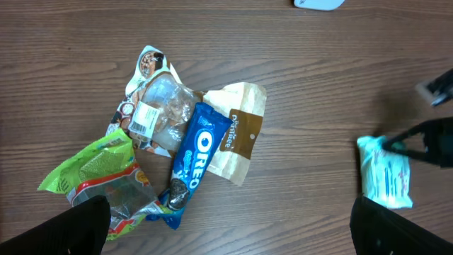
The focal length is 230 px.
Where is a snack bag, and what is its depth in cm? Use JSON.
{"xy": [384, 166], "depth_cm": 38.9}
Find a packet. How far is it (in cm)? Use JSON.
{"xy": [238, 101], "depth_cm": 34.2}
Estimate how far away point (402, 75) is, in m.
0.449
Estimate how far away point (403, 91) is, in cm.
44.8
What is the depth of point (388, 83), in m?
0.444
